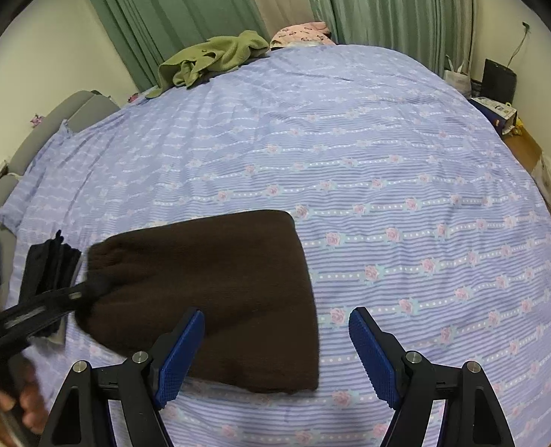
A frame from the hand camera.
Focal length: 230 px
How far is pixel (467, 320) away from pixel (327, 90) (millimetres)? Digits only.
615
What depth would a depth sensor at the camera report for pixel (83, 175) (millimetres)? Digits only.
686
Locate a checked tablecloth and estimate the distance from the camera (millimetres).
Checked tablecloth not found
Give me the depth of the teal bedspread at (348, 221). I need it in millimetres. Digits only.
No teal bedspread visible
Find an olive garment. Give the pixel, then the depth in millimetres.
(212, 58), 861 mm
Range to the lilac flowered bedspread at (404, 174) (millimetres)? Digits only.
341
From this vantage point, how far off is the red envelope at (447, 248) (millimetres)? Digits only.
Not in this picture
